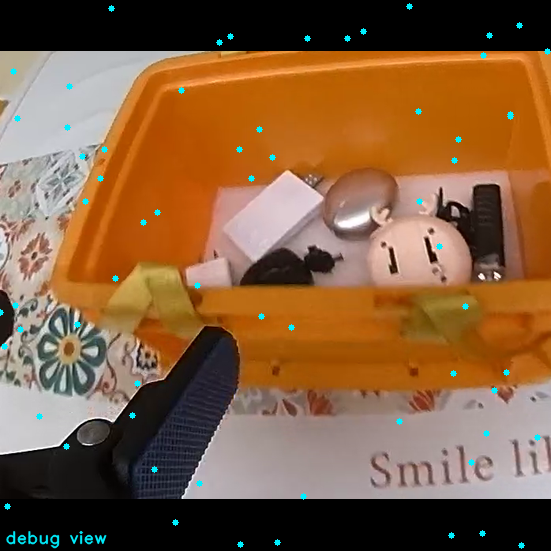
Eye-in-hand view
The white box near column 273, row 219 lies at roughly 15.0 inches from the camera.
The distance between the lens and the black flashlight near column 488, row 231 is 12.1 inches.
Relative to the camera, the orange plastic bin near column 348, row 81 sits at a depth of 12.0 inches.
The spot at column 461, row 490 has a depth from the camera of 11.0 inches.
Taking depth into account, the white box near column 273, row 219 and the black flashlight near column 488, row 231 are 6.4 inches apart.
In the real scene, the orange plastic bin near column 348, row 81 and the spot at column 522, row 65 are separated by 4.6 inches, point to point.
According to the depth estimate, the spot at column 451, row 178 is 14.5 inches from the camera.
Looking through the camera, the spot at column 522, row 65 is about 10.2 inches away.
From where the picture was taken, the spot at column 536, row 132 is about 9.5 inches away.
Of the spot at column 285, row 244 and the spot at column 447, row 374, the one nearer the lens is the spot at column 447, row 374.
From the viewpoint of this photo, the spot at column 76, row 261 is 10.8 inches away.
